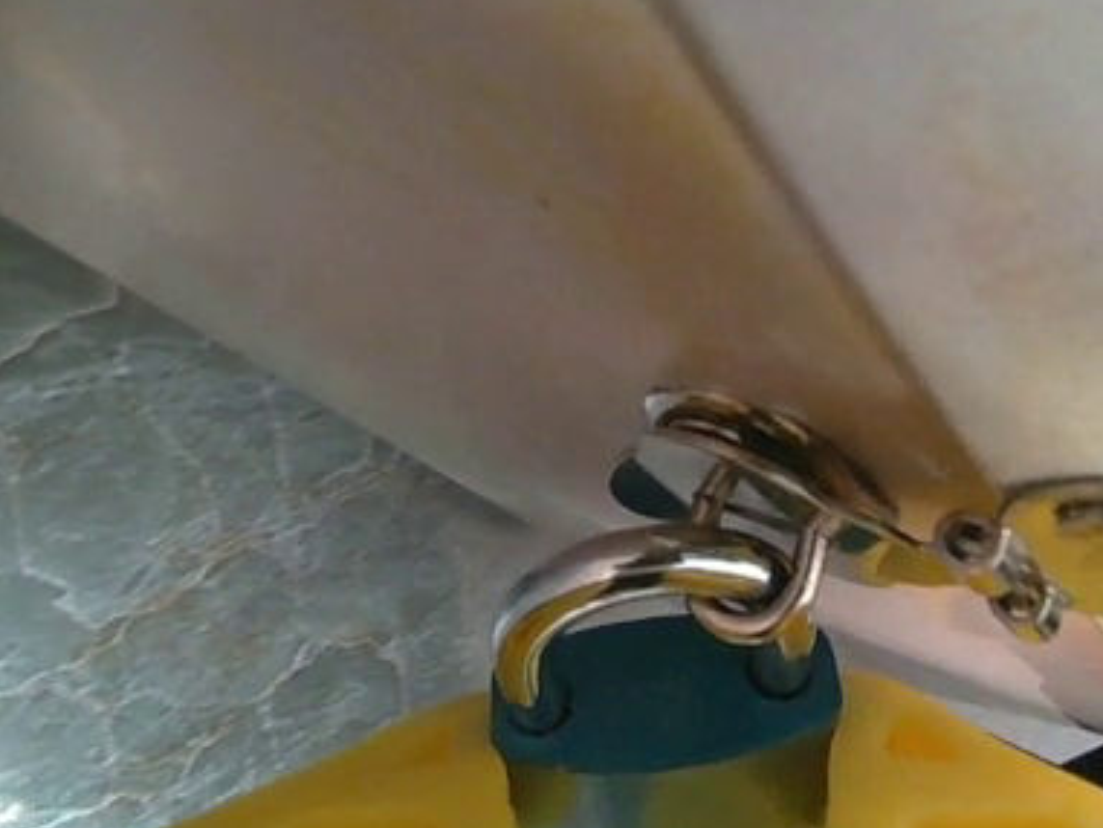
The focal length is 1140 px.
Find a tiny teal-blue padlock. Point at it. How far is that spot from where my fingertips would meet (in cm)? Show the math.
Where the fingertips would meet: pixel (669, 757), depth ~ 9.4 cm
Tiny teal-blue padlock: pixel (664, 751), depth ~ 7.6 cm
Forward = object depth - fingertip depth = 7.6 - 9.4 = -1.8 cm
Right of the fingertips ~ -0.1 cm
Down from the fingertips ~ -0.7 cm
Total distance = sqrt(forward**2 + right**2 + down**2) = sqrt((-1.8)**2 + (-0.1)**2 + (-0.7)**2) = 1.9 cm
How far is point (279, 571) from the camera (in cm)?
14.7
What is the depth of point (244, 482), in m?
0.140
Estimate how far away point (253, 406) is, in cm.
13.8
